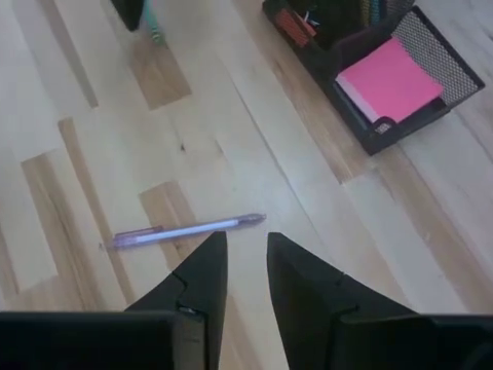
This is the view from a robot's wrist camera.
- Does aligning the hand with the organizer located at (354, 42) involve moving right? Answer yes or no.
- Yes
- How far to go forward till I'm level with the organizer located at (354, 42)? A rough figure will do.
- I'd say 10 in.
